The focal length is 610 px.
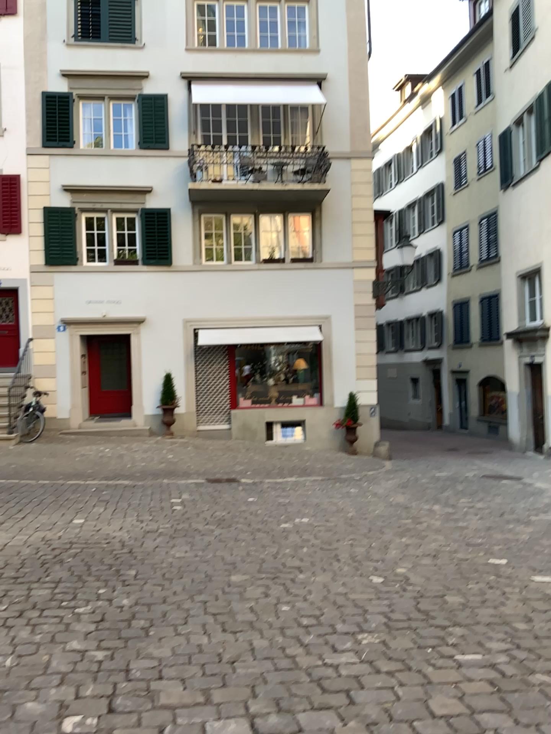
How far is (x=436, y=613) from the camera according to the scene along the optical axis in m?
3.36

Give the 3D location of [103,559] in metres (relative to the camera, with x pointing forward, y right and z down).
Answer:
(4.30, -1.20, 1.41)

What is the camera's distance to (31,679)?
2.60 meters

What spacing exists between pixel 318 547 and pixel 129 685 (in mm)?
2264

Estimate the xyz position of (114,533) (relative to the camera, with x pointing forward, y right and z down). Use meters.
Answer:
(4.99, -1.30, 1.42)

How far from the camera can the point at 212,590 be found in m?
3.69

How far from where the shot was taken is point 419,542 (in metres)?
4.74

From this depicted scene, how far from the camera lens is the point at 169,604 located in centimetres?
346

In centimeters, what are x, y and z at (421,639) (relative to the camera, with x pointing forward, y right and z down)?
(302, 73, 139)

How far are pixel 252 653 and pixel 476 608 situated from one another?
1.38 metres

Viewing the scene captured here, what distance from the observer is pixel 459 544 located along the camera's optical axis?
183 inches

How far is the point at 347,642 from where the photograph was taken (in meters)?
2.98

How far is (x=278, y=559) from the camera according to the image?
4340 mm

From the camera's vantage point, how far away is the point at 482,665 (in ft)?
9.07
